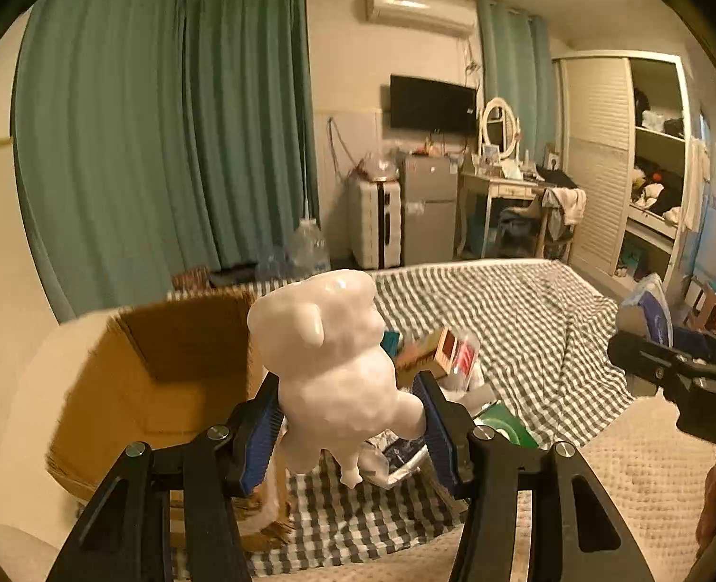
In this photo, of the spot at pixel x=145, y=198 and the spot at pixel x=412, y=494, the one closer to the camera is the spot at pixel x=412, y=494.
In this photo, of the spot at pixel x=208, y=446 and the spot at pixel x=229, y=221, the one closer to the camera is the spot at pixel x=208, y=446.
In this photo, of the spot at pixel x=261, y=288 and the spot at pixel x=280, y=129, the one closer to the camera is the spot at pixel x=261, y=288.
